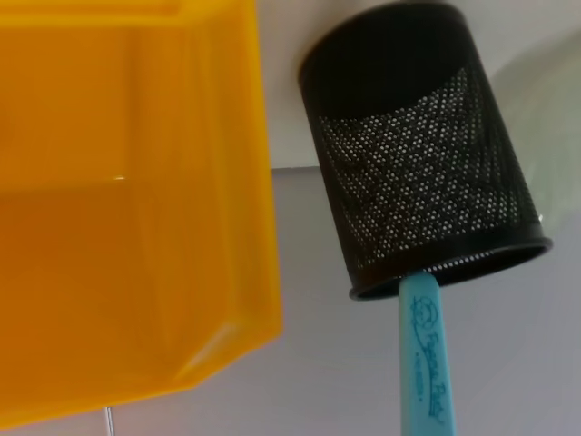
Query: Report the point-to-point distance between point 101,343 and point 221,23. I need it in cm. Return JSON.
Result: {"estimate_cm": 20.5}
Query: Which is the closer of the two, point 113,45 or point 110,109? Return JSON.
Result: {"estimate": "point 113,45"}
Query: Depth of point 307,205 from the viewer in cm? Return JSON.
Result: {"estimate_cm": 35.2}
